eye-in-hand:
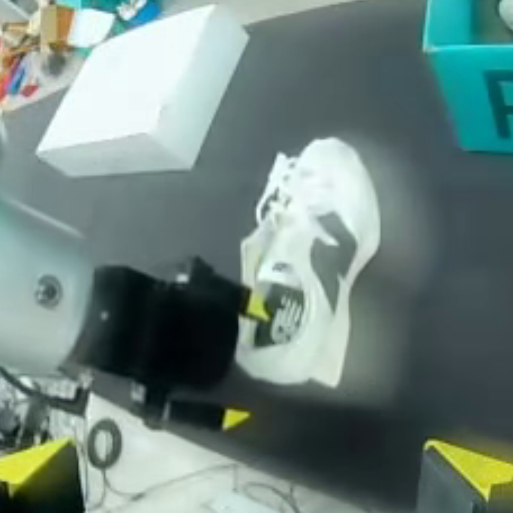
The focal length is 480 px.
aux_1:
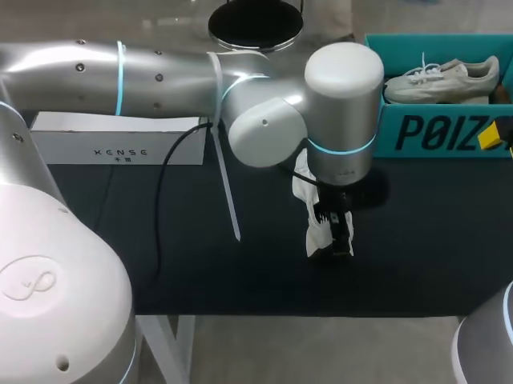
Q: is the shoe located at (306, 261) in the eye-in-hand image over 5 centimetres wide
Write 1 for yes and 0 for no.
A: 1
